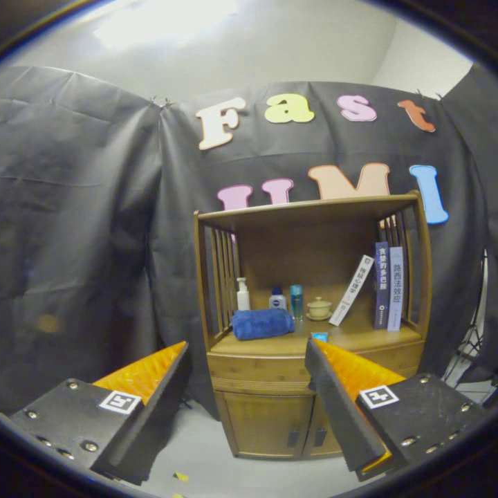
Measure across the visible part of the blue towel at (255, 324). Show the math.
Physical size ≈ 17.4 cm
Opposite edges: (232, 326), (293, 322)
Apparent size = √((293 - 232)² + (326 - 322)²) = 61 px
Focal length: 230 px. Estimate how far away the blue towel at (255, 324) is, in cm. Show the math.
Distance from the camera = focal length × physical size / apparent size = 230 × 17.4 / 61 = 65.6 cm
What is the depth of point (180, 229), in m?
0.935
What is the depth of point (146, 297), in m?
0.843
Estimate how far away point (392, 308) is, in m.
0.500
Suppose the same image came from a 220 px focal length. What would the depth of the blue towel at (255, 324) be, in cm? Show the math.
Distance from the camera = focal length × physical size / apparent size = 220 × 17.4 / 61 = 62.8 cm
